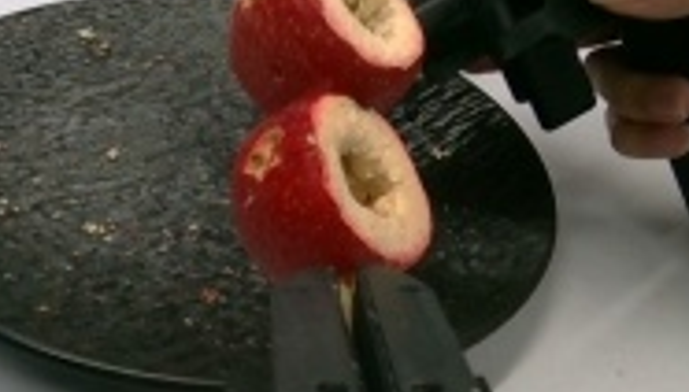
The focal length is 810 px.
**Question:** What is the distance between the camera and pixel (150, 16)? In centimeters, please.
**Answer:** ~31.5 cm.

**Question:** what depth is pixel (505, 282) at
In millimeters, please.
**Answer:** ~222 mm.

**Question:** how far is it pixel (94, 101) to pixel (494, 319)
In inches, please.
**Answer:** ~6.0 in.

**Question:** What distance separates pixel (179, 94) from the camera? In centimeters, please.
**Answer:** ~28.9 cm.

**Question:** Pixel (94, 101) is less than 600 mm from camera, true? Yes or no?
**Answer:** Yes.

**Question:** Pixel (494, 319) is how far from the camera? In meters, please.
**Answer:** ~0.208 m.

